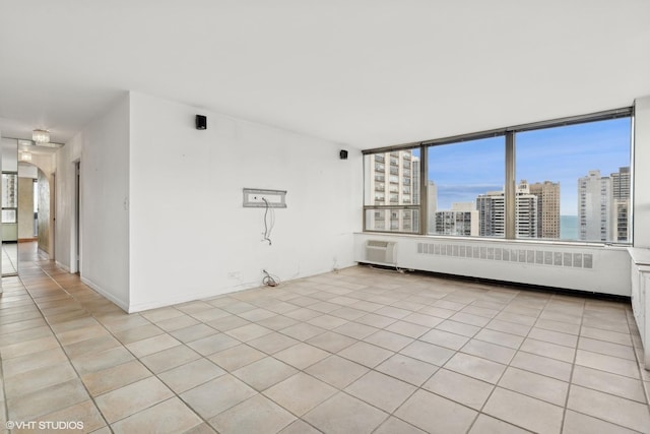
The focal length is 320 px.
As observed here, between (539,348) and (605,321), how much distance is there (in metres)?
1.35

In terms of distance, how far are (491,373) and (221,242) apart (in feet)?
11.9

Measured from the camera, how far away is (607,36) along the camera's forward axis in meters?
2.57

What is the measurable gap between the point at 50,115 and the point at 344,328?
16.6ft

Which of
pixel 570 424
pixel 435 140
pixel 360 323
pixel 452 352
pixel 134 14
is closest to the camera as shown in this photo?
pixel 570 424

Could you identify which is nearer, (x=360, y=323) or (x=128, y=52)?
(x=128, y=52)

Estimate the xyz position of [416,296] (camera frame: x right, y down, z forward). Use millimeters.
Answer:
(1318, 1136, 4562)

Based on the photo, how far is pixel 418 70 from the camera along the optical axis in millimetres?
3215

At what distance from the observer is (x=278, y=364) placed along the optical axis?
8.23ft

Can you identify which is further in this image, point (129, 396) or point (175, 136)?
point (175, 136)

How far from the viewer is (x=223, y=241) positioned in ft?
15.3

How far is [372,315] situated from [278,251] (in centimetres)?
223

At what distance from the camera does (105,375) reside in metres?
2.33

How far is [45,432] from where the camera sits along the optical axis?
1.73 meters

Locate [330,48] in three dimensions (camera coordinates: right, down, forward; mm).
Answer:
(49, -1472, 2777)

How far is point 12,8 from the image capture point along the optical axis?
2213 millimetres

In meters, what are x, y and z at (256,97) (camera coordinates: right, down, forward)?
(-0.85, -1.48, 3.94)

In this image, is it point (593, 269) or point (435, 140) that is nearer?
point (593, 269)

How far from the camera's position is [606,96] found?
12.6 feet

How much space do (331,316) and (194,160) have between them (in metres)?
2.73

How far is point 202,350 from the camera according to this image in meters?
2.76

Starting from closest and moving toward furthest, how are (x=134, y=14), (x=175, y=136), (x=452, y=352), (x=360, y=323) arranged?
(x=134, y=14) < (x=452, y=352) < (x=360, y=323) < (x=175, y=136)

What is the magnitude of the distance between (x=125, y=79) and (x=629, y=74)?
5.28 m
